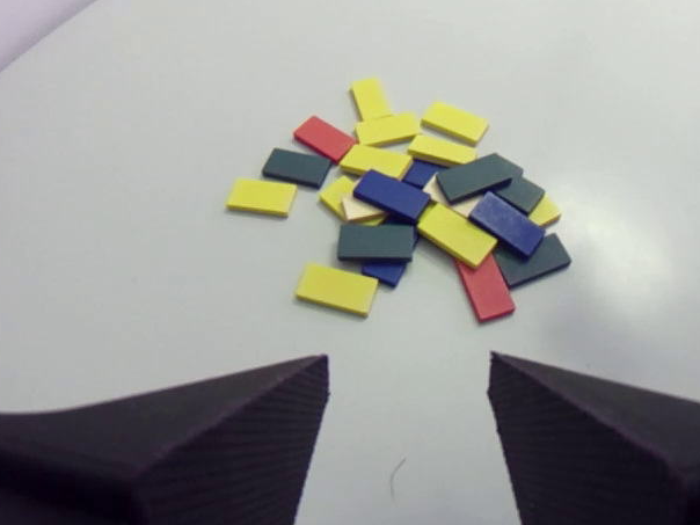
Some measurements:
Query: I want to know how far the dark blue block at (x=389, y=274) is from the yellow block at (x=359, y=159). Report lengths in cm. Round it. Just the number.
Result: 8
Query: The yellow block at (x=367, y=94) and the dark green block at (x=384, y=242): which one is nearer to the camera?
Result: dark green block
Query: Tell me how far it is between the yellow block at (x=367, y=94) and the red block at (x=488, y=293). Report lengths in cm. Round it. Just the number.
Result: 17
